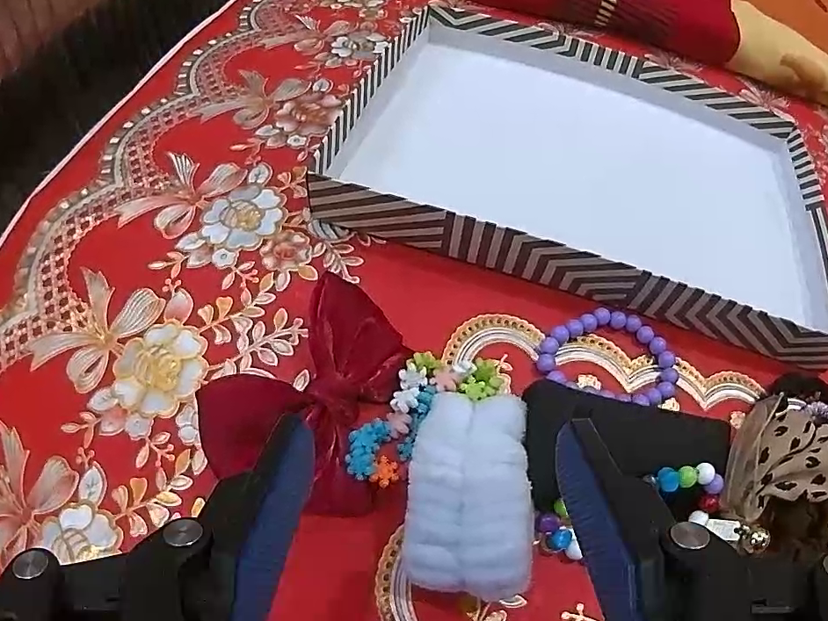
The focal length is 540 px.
Q: Can you tell how far the striped box tray is from the camera (centimetres)?
A: It's about 33.6 cm away.
Q: What does the white fluffy scrunchie measure across (centimetres)?
A: Maybe 4.6 cm.
Q: Of the two, the red velvet bow and the white fluffy scrunchie, which is closest to the camera?
A: That would be the white fluffy scrunchie.
